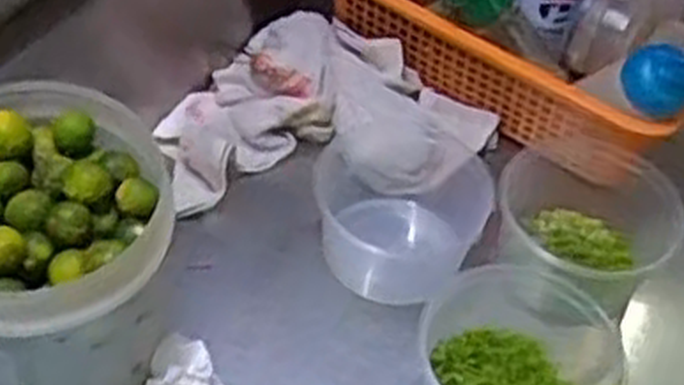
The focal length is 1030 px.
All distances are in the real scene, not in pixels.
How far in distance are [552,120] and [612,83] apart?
1.85 inches

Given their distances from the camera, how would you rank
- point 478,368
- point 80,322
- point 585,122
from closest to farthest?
point 80,322 < point 478,368 < point 585,122

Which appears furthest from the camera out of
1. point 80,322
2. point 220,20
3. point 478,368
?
point 220,20

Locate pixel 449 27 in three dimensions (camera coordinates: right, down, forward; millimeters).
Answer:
(74, -114, 717)

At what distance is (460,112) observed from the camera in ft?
2.544

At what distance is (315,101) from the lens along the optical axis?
29.34 inches

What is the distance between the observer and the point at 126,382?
1.850 ft

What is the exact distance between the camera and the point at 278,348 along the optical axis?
2.109 feet

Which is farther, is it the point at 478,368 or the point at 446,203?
the point at 446,203

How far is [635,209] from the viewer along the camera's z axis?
2.473ft

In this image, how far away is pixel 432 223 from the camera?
0.704 meters

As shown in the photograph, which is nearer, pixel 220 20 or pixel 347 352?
pixel 347 352

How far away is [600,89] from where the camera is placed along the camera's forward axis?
2.364ft

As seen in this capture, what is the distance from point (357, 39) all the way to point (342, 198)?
130 mm

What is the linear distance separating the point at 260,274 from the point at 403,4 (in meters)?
0.214

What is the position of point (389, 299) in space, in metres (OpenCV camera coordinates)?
(0.031, 0.069, 0.674)

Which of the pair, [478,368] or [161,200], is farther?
[478,368]

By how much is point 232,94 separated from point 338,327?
0.660 ft

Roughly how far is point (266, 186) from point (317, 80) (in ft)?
0.281

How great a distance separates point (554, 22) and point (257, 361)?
12.27 inches

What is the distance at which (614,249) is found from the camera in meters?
0.713

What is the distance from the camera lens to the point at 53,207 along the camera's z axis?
513mm

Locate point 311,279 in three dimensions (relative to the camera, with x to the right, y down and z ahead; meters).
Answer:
(-0.020, 0.058, 0.680)
